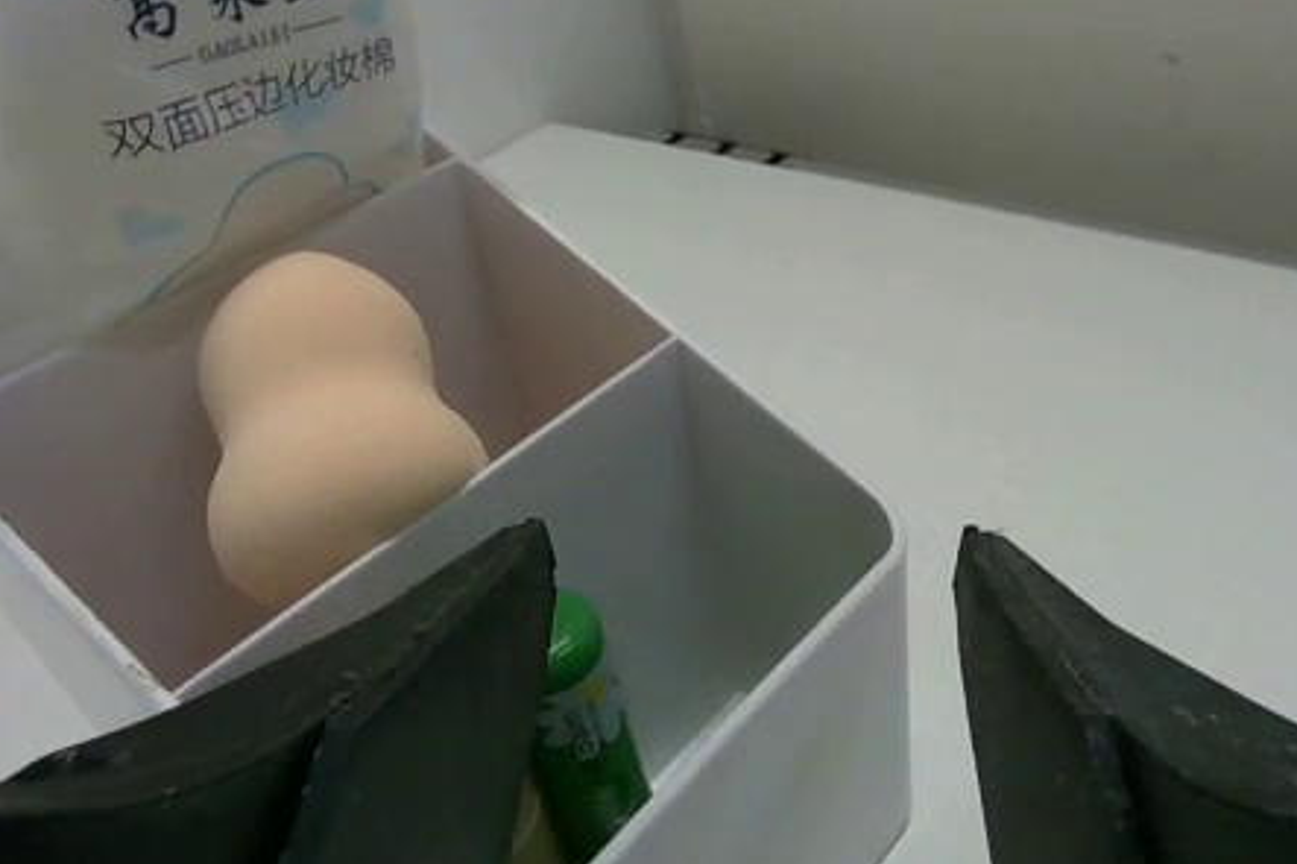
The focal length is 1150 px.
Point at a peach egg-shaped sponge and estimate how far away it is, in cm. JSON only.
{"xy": [335, 426], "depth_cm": 15.8}
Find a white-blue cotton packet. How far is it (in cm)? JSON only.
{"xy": [139, 45], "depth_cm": 14.8}
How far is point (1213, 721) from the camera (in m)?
0.085
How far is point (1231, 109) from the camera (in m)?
0.430
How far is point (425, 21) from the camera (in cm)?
46.2
